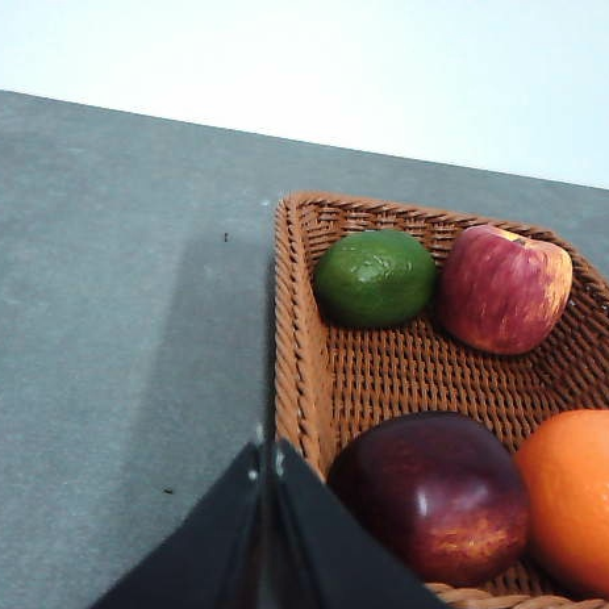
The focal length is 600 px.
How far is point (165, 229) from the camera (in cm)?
46.3
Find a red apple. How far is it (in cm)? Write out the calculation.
Pixel: (507, 282)
Endpoints: (486, 349), (519, 236)
Apparent span = sqrt((519 - 486)^2 + (349 - 236)^2) = 118 px
Actual span: about 6.7 cm
Distance from the camera = focal length * actual span / apparent span = 600 * 6.7 / 118 = 34.1 cm
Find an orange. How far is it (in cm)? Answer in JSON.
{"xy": [596, 467], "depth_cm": 21.2}
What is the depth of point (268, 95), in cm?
68.2
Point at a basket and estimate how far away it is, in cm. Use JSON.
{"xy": [342, 380], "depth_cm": 32.0}
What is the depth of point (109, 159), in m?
0.570
